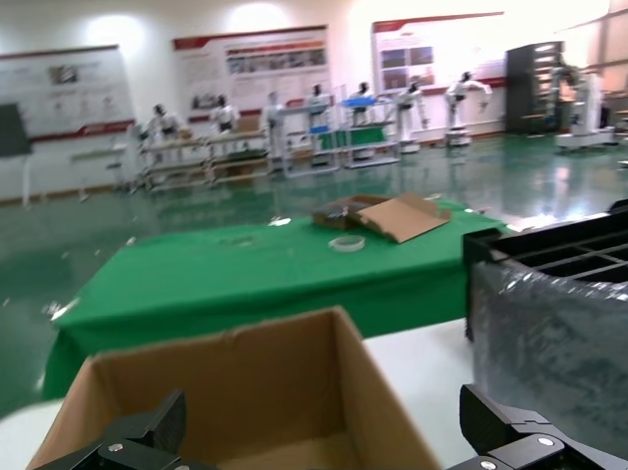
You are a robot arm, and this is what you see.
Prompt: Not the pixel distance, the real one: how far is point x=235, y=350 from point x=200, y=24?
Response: The distance is about 7890 mm.

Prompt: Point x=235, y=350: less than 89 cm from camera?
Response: yes

